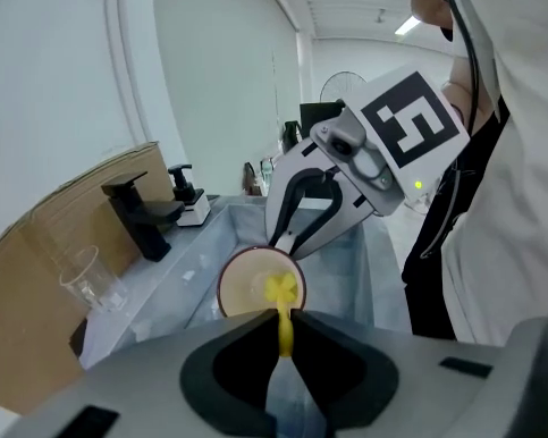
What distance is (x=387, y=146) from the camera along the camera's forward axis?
0.10 m

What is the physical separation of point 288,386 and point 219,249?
33.9 cm

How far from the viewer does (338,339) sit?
63 millimetres

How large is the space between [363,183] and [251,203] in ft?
1.13

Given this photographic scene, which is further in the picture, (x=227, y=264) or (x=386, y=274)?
(x=386, y=274)

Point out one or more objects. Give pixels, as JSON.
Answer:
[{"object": "yellow brush", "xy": [283, 293]}]

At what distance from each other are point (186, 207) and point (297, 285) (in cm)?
30.8

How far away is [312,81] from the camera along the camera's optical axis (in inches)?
109.73

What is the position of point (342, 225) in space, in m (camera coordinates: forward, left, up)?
(0.153, -0.064, -0.006)

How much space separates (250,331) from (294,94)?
319.8cm

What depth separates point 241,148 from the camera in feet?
4.04

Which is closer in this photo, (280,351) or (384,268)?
(280,351)

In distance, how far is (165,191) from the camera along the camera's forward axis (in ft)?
1.28

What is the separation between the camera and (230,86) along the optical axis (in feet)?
3.25

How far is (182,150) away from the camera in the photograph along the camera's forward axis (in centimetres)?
44.8

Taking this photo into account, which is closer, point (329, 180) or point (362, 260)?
point (329, 180)

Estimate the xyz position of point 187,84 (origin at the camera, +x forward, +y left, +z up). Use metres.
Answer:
(0.669, 0.419, 0.655)

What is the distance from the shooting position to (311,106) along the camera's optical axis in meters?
1.28
